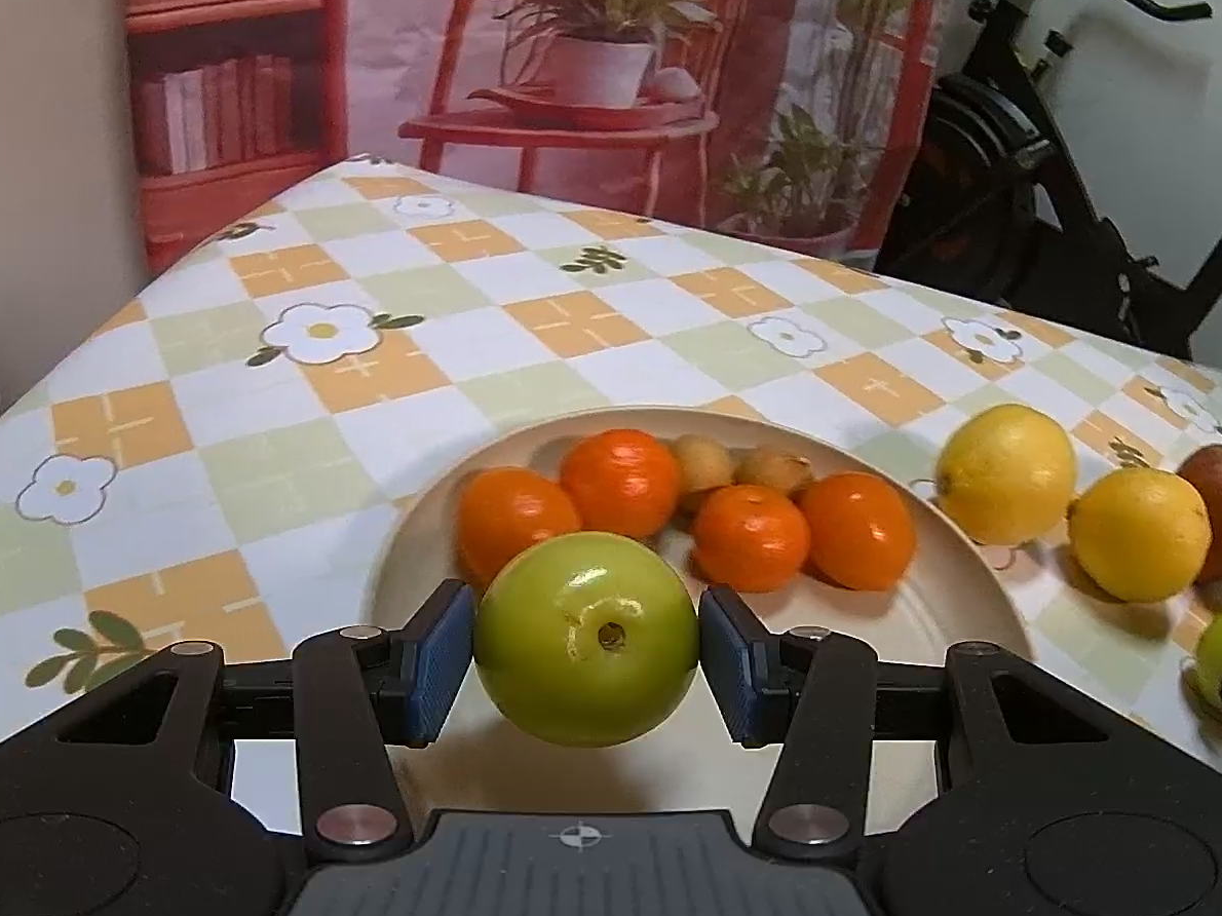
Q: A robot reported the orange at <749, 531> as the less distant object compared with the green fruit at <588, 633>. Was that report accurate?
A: no
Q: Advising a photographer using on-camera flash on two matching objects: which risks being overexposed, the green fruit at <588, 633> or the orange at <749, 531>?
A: the green fruit
